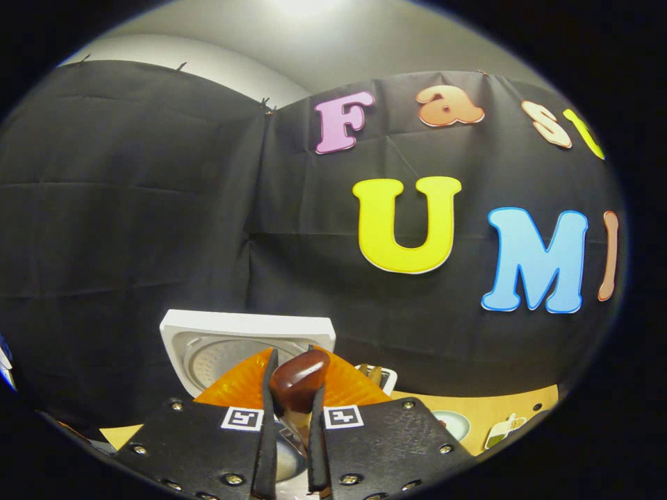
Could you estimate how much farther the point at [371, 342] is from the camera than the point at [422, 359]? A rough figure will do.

Around 0.09 meters.

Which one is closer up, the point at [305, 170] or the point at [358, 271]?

The point at [358, 271].

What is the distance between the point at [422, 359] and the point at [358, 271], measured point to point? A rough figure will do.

Around 0.38 meters.

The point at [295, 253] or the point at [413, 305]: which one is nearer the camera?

The point at [413, 305].

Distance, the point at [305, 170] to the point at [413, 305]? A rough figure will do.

Around 0.67 meters.

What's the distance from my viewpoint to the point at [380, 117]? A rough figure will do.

Around 0.66 meters.

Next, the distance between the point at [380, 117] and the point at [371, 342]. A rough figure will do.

Around 0.87 meters.

